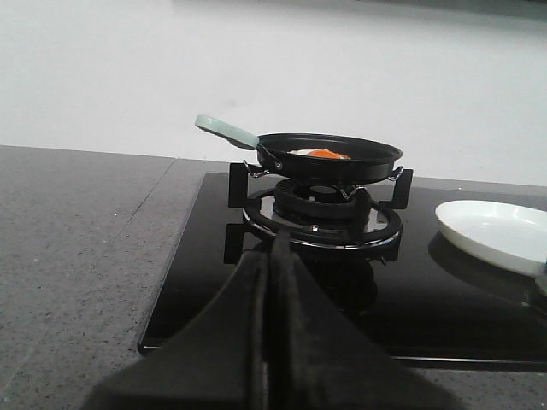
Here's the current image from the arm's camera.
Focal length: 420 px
Along the camera's viewing axis, pixel column 100, row 357 is 244 mm out.
Out of pixel column 158, row 27 and pixel column 193, row 196, the one further from the camera is pixel column 158, row 27.
Between pixel column 497, row 284 and pixel column 322, row 137, the nearer to the camera turns out to be pixel column 497, row 284.
By my estimate, pixel column 244, row 354 is 66 mm from the camera.
The real-world distance between pixel column 244, row 354 and pixel column 497, row 284 is approximately 364 mm.
Pixel column 471, row 167 lies at roughly 771 mm from the camera.
Pixel column 471, row 167 and pixel column 322, row 137 sit about 379 mm from each other.
